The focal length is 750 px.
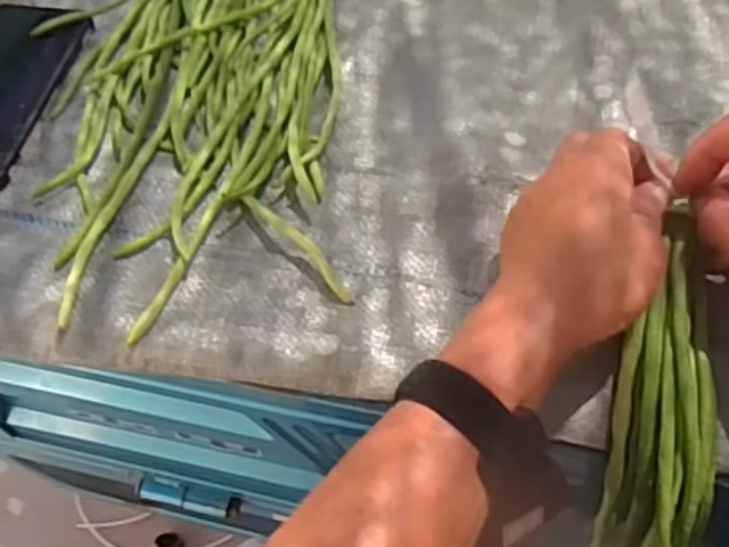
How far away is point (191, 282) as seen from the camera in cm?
42.6

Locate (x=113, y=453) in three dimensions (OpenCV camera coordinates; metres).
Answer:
(-0.218, 0.154, 0.675)

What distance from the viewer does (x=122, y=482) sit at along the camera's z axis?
708mm

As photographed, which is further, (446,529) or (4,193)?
(4,193)

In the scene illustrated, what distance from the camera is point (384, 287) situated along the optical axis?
42.0cm

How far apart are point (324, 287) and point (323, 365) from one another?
0.153 ft

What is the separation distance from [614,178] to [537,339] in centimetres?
9.1

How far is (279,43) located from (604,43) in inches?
9.11

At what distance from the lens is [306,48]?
0.510m

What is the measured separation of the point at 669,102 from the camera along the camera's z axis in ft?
1.567

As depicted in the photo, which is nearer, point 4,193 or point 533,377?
point 533,377

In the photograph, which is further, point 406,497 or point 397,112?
point 397,112

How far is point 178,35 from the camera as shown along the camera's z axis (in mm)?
527

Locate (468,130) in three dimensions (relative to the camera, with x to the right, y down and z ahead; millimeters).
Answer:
(67, -92, 474)

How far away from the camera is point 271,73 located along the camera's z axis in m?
0.505

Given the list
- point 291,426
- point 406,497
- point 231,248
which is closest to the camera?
point 406,497

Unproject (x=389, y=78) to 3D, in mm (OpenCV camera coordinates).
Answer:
(18, -137, 512)

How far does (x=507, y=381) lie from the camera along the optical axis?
31.3 cm

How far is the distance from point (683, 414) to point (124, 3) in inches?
18.64

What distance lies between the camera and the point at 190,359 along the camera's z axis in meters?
0.406

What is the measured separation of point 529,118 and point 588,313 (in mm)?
194

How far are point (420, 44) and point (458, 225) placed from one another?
0.164 m

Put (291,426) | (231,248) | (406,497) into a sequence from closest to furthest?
1. (406,497)
2. (231,248)
3. (291,426)
